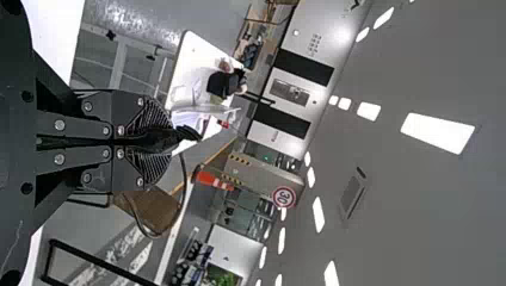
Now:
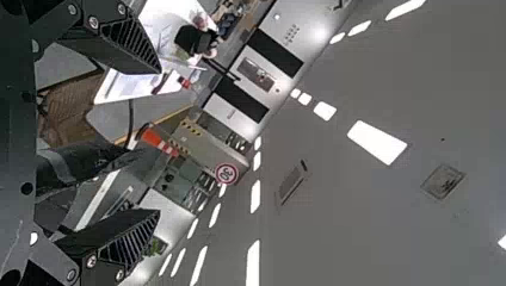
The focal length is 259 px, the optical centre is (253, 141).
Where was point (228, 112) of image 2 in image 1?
[271, 135]
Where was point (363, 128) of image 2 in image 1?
[417, 119]
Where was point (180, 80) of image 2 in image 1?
[219, 122]
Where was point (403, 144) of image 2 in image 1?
[470, 128]
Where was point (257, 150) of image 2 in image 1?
[308, 166]
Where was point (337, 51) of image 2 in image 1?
[365, 48]
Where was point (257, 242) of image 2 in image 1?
[331, 263]
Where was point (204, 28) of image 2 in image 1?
[230, 70]
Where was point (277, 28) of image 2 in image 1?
[299, 42]
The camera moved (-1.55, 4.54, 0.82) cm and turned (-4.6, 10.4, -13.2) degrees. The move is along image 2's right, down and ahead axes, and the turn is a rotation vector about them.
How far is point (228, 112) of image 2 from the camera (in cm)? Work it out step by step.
Match in image 1: (271, 135)
Lens distortion: small
With the camera's turn undone = (271, 135) rotated by (4.6, -10.4, 13.2) degrees = (228, 113)
Parallax in y = 113 - 112 = 1 px, too small to triangulate
Depth by eye ≈ 983.3 cm
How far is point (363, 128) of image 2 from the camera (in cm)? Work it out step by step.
Match in image 1: (417, 119)
Lens distortion: small
With the camera's turn undone = (417, 119) rotated by (4.6, -10.4, 13.2) degrees = (361, 131)
Parallax in y = 131 - 128 = 3 px, too small to triangulate
Depth by eye ≈ 339.9 cm
